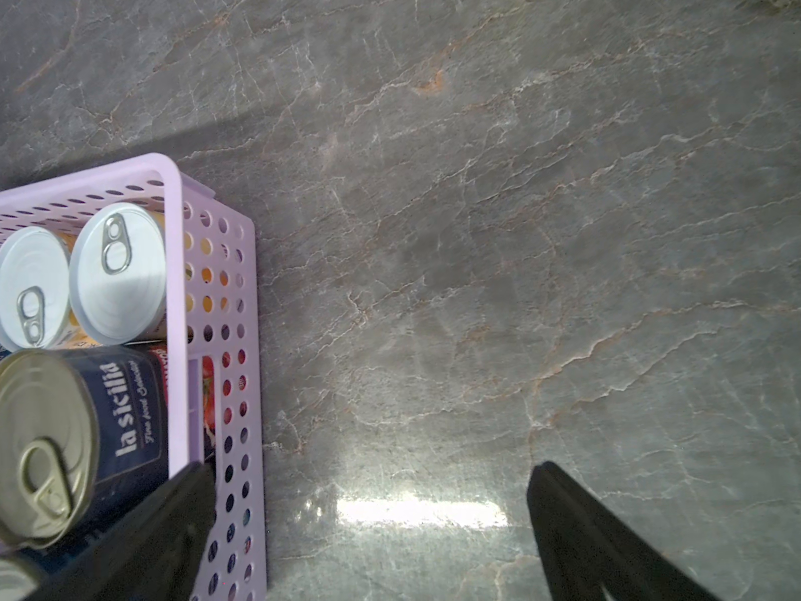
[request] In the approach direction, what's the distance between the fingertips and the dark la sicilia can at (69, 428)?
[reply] 3.3 cm.
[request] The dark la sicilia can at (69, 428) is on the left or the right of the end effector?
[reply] Left.
